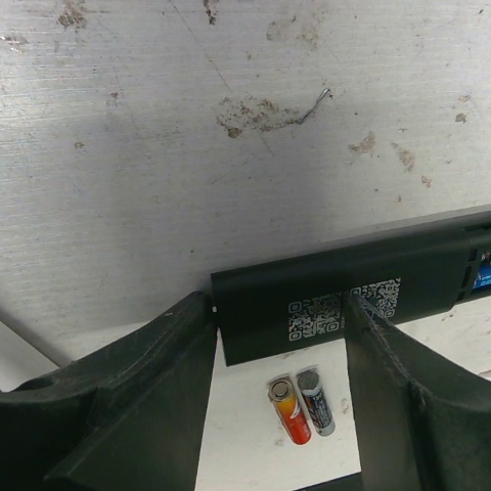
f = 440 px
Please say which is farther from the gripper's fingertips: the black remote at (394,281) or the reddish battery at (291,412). The reddish battery
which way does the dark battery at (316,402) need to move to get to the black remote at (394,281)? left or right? Right
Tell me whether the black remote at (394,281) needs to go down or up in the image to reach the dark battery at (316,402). Down
